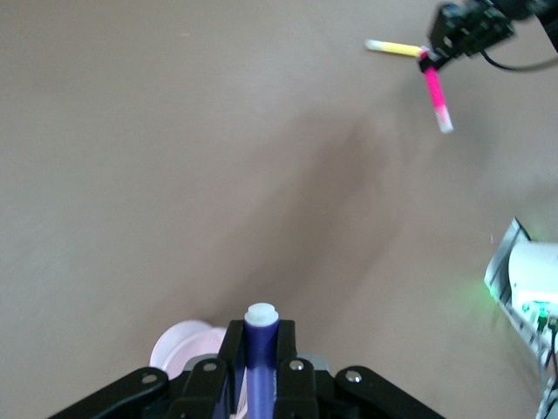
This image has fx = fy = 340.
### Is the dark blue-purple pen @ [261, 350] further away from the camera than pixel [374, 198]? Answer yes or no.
No

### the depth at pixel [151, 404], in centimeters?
10.5

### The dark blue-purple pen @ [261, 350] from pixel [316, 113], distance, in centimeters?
43.6

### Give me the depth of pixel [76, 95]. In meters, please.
0.372

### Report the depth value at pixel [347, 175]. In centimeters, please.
52.8

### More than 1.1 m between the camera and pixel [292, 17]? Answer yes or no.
No

